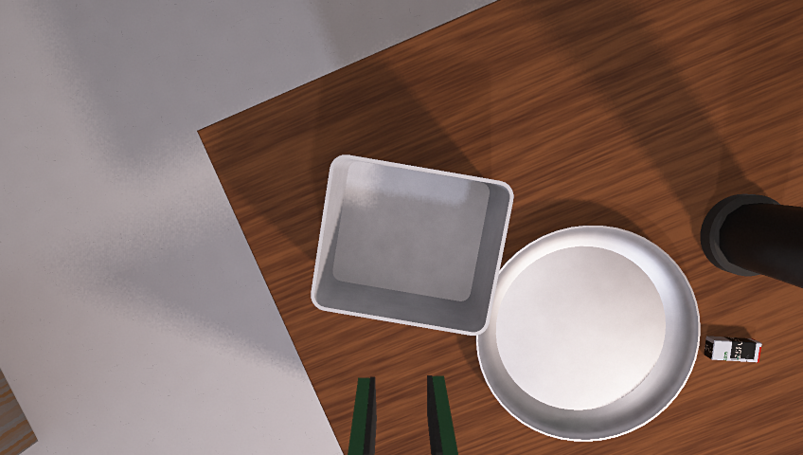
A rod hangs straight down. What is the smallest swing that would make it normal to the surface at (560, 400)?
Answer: 0°
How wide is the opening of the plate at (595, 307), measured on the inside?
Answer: 24.2 centimeters
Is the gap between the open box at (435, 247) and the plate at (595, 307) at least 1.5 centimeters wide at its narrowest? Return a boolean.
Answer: False
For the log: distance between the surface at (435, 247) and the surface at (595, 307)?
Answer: 19.6 centimeters
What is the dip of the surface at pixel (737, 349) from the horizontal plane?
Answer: 0°
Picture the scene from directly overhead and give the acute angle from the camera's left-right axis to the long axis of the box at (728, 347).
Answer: 3°
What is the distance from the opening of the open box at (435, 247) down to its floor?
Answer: 10.8 centimeters
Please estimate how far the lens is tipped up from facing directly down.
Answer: 7°
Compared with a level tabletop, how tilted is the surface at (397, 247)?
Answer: 0°
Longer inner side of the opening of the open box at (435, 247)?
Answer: 16.0 centimeters
